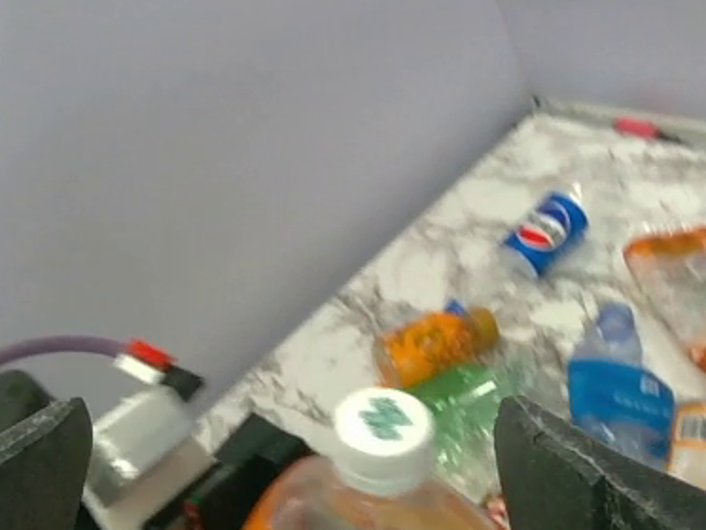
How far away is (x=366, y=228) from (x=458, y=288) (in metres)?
0.18

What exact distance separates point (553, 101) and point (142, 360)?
2.732 ft

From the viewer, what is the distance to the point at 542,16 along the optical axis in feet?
3.04

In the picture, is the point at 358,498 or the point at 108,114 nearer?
the point at 358,498

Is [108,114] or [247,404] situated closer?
[108,114]

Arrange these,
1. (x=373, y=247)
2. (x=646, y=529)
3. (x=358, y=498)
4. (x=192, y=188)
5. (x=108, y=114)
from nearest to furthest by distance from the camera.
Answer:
(x=646, y=529) < (x=358, y=498) < (x=108, y=114) < (x=192, y=188) < (x=373, y=247)

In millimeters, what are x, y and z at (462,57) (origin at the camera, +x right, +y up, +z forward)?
(138, 260, 964)

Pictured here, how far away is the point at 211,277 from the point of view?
855 mm

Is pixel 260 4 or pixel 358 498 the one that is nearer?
pixel 358 498

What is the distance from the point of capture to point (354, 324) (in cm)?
85.4

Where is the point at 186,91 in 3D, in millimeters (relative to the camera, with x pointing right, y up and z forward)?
(-173, 179, 776)

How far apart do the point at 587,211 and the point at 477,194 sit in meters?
0.15

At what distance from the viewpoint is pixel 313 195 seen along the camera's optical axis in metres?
0.90

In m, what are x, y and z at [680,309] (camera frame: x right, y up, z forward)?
(0.272, -0.038, 0.626)

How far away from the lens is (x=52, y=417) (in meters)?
0.13

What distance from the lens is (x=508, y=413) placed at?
137 millimetres

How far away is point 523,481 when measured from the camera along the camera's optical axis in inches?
4.96

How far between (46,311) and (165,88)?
263 millimetres

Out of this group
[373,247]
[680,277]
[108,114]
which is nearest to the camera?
[680,277]

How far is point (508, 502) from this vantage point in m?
0.14

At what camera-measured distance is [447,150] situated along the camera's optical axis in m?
0.99

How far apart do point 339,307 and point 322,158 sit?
17.9 centimetres

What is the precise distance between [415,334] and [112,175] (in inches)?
13.71
